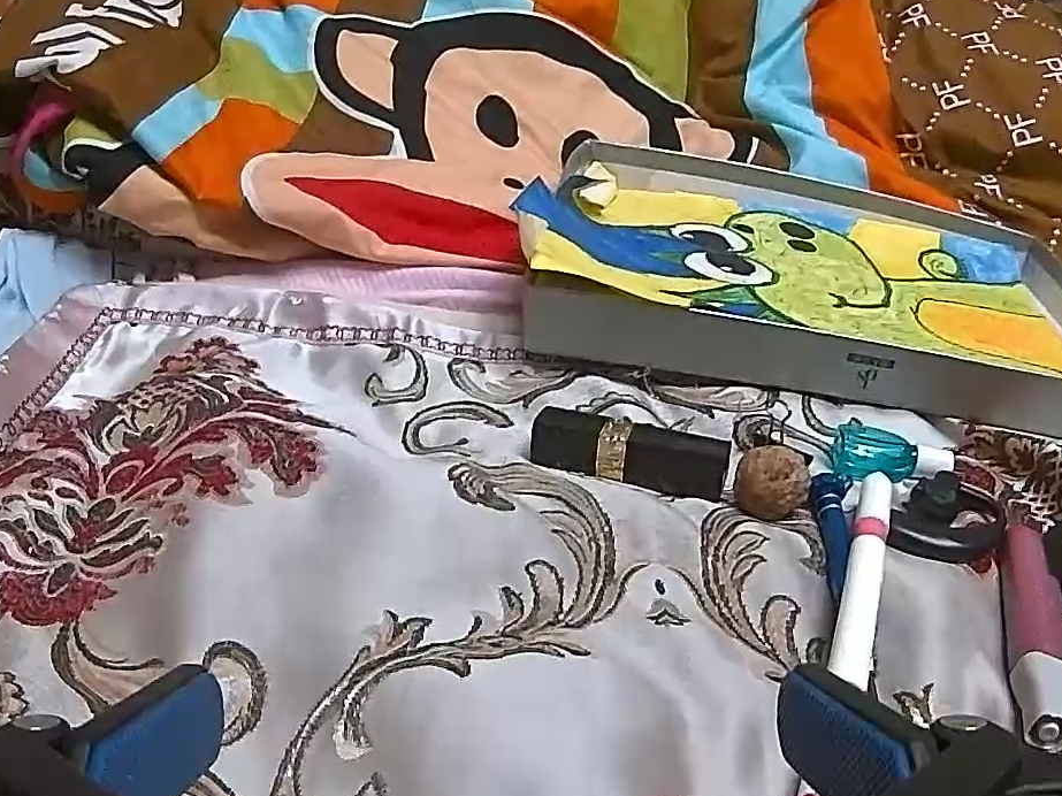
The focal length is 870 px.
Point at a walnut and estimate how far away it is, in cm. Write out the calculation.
Location: (770, 481)
Endpoints: (765, 520), (778, 444)
Span in the image = √((778 − 765)² + (520 − 444)²) = 77 px
Physical span ≈ 2.9 cm
Distance = focal length × physical span ÷ span in the image = 870 × 2.9 ÷ 77 = 32.8 cm
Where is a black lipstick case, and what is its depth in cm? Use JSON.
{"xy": [629, 452], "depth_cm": 34.2}
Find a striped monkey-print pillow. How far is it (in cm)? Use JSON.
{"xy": [445, 76], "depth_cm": 59.0}
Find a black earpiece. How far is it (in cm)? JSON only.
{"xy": [946, 519], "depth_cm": 31.2}
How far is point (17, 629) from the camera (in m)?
0.235
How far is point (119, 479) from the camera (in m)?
0.303
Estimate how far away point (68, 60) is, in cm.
44.9
